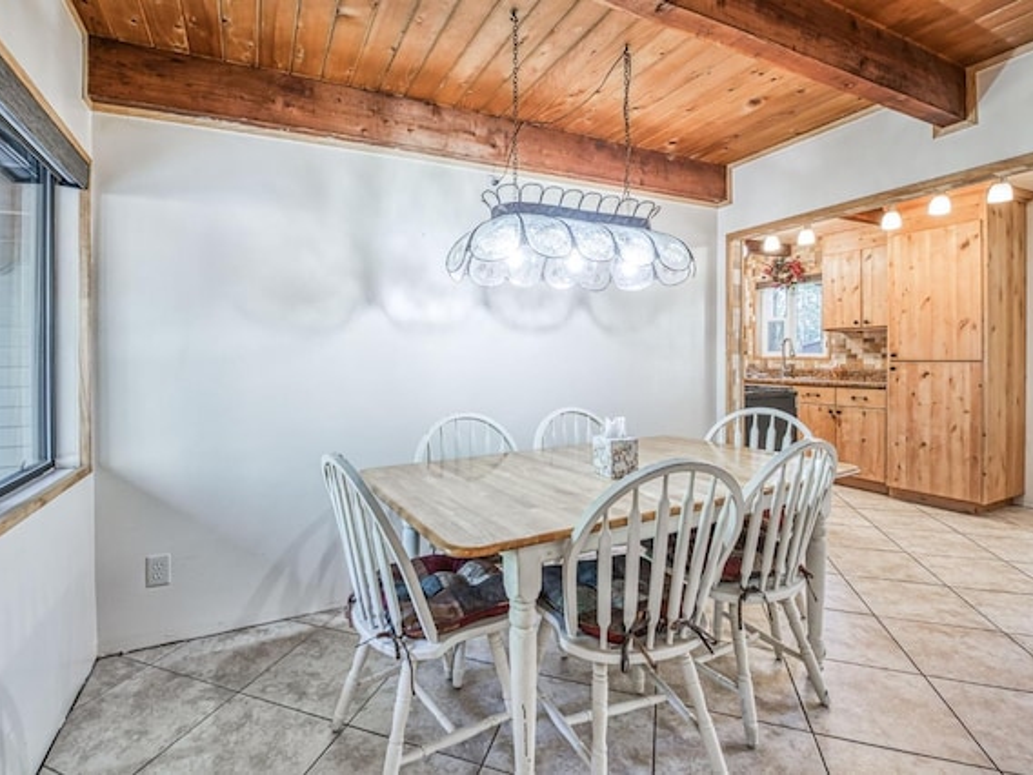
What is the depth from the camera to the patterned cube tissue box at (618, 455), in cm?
187.9
